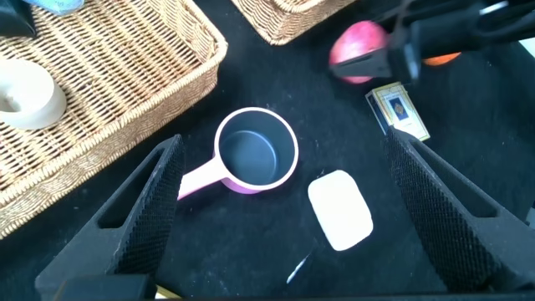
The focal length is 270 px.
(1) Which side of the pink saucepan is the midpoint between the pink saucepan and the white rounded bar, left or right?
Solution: right
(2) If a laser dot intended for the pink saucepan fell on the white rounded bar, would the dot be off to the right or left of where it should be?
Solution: right
